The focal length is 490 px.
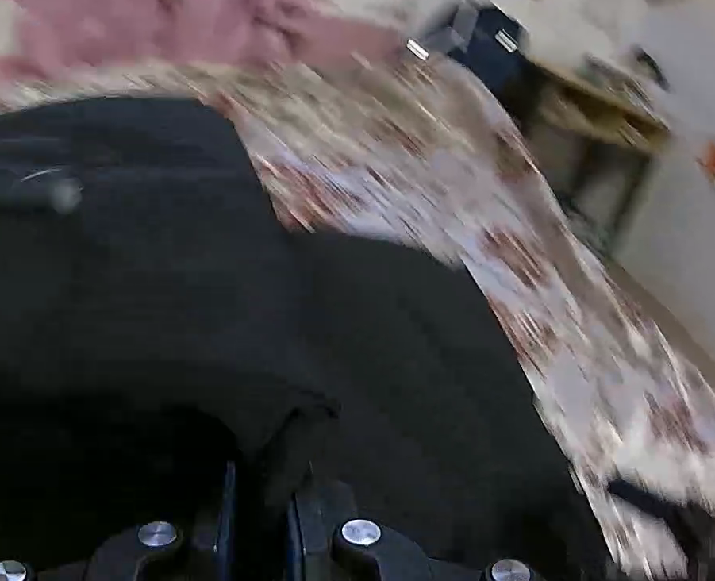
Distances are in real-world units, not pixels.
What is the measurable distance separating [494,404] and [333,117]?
2.599ft

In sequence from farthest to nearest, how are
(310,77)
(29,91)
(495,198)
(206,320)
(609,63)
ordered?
1. (609,63)
2. (310,77)
3. (495,198)
4. (29,91)
5. (206,320)

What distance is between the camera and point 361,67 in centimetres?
119.4

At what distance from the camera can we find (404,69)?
1167mm

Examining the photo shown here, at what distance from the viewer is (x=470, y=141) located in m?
1.065

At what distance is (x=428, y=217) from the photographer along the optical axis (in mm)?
777

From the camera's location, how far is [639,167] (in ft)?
6.463

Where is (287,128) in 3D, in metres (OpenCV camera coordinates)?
(-0.119, -0.297, 0.858)

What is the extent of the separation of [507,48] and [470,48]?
10.6 centimetres

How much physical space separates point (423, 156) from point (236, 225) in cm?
89.6

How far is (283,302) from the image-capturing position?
0.160 meters

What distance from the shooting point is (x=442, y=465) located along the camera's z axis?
27.4 cm

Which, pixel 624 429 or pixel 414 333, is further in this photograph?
pixel 624 429

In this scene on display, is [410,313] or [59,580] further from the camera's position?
[410,313]

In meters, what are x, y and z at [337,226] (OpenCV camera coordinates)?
(-0.020, -0.066, 0.510)

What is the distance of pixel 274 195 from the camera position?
51.7 cm

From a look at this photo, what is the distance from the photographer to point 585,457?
16.25 inches

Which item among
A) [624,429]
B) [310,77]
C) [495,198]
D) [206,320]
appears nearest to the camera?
[206,320]

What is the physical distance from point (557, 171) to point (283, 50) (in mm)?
1509

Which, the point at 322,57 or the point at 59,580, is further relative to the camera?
the point at 322,57

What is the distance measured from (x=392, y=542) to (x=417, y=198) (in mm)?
791

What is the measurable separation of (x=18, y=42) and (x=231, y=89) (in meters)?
0.506

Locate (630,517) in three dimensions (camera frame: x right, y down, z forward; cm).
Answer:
(26.1, 19.5, 36.2)
